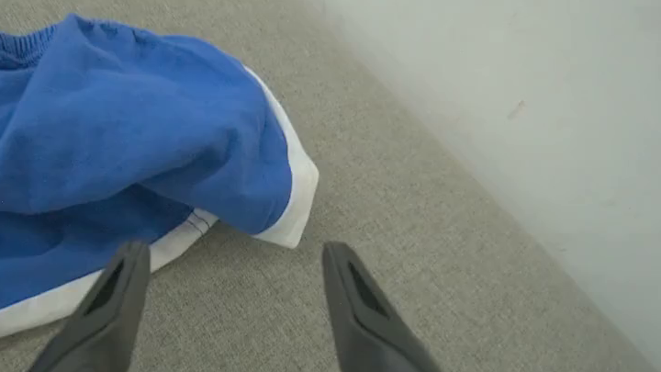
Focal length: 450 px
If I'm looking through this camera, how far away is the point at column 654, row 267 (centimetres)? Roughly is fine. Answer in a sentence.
The camera is separated from the point at column 654, row 267 by 41 cm.
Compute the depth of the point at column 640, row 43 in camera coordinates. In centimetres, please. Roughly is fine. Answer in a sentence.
The camera is separated from the point at column 640, row 43 by 35 cm.
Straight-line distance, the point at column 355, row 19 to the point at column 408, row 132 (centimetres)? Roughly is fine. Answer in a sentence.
As the crow flies, the point at column 355, row 19 to the point at column 408, row 132 is 21 cm.
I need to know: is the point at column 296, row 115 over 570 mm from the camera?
No
